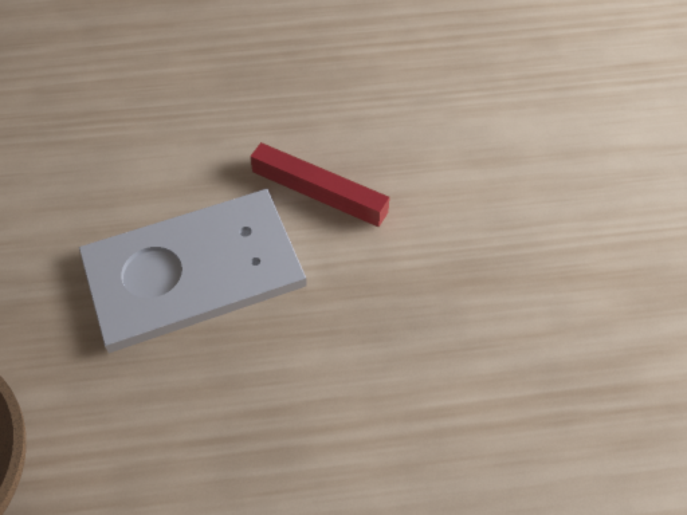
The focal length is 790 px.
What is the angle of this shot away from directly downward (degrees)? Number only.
33
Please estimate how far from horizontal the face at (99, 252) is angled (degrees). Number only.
0
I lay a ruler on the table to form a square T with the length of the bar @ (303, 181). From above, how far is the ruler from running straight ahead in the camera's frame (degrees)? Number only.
28
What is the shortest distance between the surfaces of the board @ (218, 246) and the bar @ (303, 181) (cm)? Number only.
1.1
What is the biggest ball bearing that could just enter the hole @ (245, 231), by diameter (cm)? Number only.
0.7
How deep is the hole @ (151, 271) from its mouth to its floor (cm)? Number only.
0.4
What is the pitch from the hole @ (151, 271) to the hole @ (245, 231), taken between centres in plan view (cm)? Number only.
5.4
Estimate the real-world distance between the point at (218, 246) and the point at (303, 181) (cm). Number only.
6.1
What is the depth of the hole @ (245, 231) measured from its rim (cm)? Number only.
0.3
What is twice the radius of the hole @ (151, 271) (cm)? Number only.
3.2
